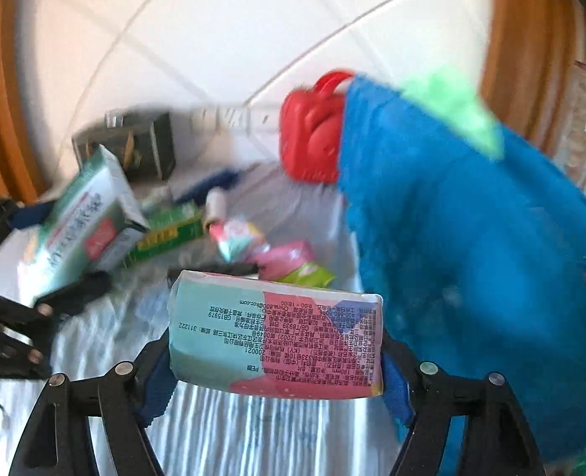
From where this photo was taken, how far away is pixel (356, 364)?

Roughly 8.4 cm

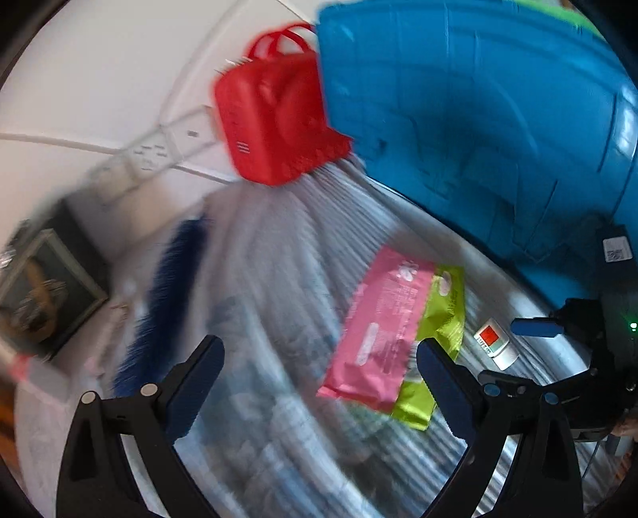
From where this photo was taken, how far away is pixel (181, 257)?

Roughly 30.4 cm

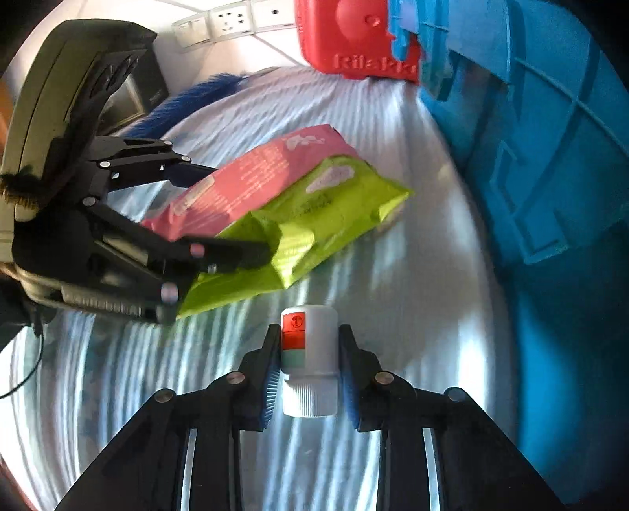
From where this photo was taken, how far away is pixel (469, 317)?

Roughly 12.6 cm

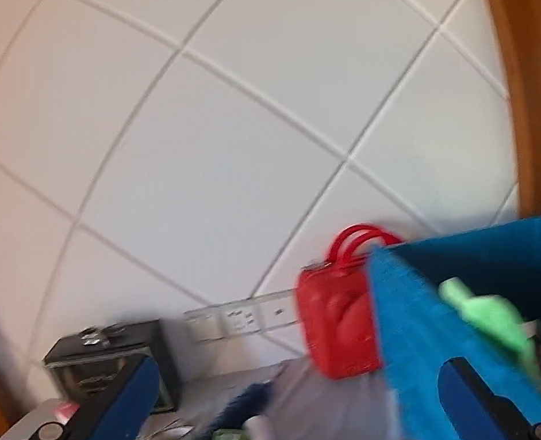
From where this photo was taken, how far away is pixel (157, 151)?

Roughly 68.7 cm

